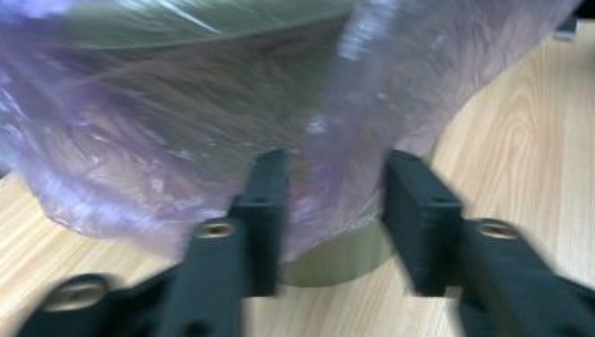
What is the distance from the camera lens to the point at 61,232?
12.08 inches

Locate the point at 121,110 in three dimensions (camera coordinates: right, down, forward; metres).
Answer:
(-0.052, -0.017, 0.102)

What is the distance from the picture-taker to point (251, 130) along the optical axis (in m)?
0.104

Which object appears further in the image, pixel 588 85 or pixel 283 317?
pixel 588 85

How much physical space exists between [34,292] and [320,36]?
308 mm

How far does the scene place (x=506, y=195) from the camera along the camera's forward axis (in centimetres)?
25.5

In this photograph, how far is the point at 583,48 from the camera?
0.367m

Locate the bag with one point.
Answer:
(175,142)

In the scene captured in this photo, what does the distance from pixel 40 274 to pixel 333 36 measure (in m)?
0.315

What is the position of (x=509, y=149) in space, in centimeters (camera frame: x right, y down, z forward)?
(18.6, -1.7, 28.6)

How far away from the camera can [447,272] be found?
8.1 cm

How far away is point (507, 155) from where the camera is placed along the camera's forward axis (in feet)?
0.926

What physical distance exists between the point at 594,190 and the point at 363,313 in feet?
0.653

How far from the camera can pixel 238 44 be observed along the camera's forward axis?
8.4cm

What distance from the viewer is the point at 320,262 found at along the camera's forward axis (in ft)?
0.684

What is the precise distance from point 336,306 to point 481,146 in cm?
19.4

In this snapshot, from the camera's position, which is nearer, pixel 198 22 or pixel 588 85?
pixel 198 22

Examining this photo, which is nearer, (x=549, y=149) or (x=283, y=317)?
(x=283, y=317)
